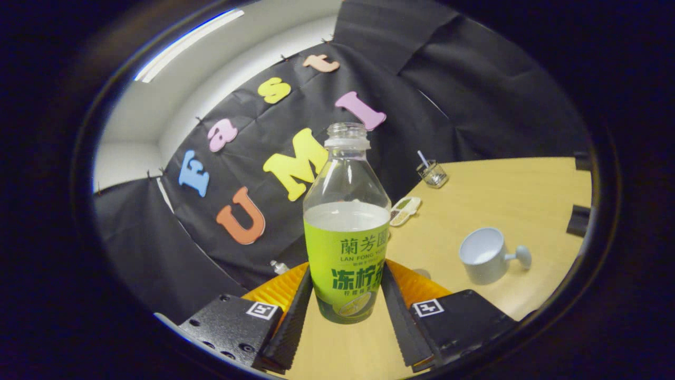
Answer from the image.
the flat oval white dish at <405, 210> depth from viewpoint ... 24.2 inches.
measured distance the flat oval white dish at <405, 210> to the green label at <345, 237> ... 22.4 inches.
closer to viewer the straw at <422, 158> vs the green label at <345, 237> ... The green label.
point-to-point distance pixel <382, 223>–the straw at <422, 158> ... 22.2 inches.
